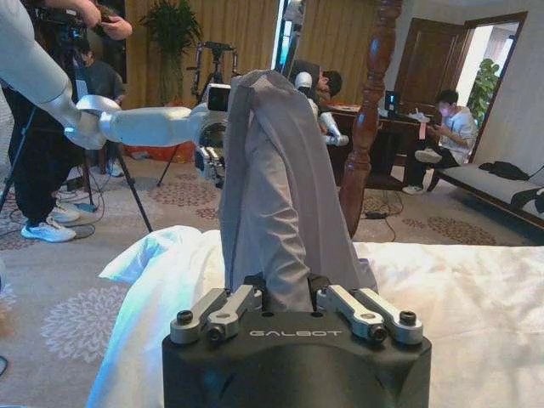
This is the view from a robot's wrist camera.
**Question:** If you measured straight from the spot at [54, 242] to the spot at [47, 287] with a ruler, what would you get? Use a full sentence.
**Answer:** Taking depth into account, the spot at [54, 242] and the spot at [47, 287] are 0.44 metres apart.

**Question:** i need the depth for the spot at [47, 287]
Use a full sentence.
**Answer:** The spot at [47, 287] sits 1.55 metres from the camera.

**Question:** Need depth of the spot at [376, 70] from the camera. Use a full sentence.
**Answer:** The depth of the spot at [376, 70] is 1.03 metres.

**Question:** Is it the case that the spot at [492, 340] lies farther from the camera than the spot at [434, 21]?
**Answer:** No.

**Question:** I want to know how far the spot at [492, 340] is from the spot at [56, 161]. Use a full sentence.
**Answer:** Taking depth into account, the spot at [492, 340] and the spot at [56, 161] are 1.97 metres apart.

